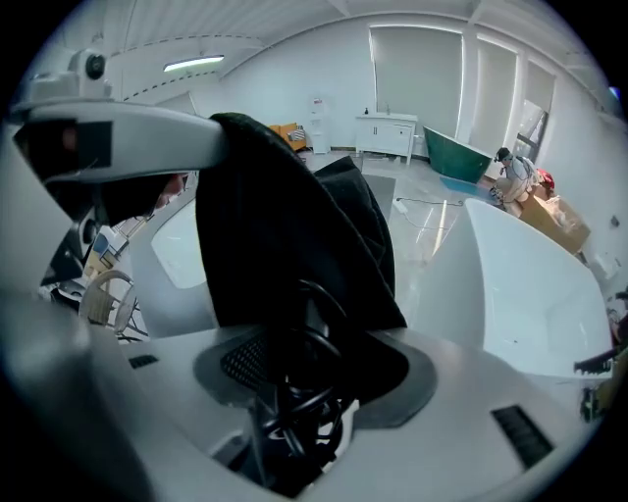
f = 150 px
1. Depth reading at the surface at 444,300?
Looks like 48 centimeters.
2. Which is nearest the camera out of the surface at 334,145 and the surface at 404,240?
The surface at 404,240, it seems.
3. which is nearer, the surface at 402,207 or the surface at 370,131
The surface at 402,207.
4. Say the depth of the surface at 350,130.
About 260 centimeters.
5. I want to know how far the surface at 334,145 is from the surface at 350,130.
Estimated: 52 centimeters.
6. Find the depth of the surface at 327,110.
Its depth is about 242 centimeters.
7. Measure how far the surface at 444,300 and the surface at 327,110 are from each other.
Around 366 centimeters.
